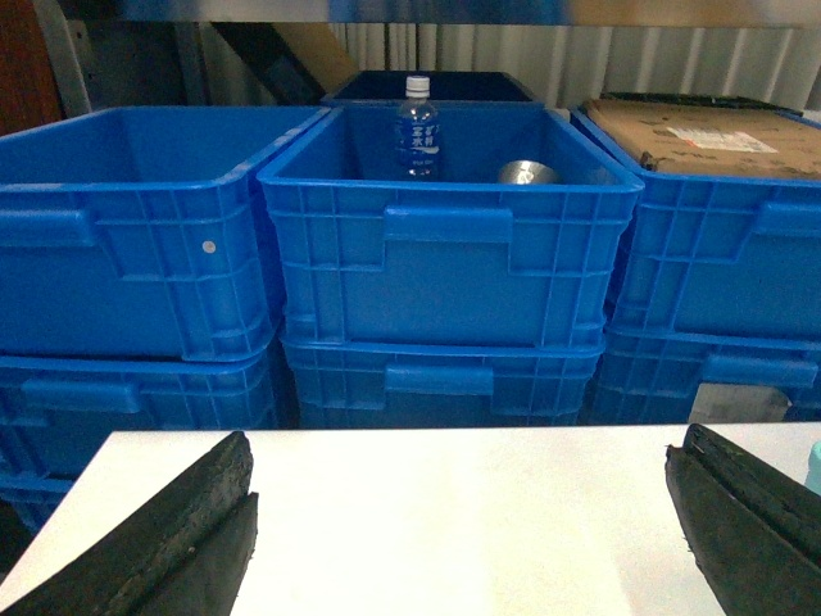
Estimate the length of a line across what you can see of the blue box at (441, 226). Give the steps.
Actual size ≈ 29.1 cm
Edge pixels: (276, 226), (625, 226)
Size in the image = 625 - 276 = 349 px
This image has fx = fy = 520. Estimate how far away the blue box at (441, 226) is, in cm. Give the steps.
Distance from the camera = focal length × actual size / size in the image = 520 × 29.1 / 349 = 43.4 cm
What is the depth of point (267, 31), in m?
1.11
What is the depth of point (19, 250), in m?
0.41
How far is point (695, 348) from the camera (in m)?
0.53
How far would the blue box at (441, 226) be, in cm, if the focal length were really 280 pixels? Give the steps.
Distance from the camera = focal length × actual size / size in the image = 280 × 29.1 / 349 = 23.3 cm
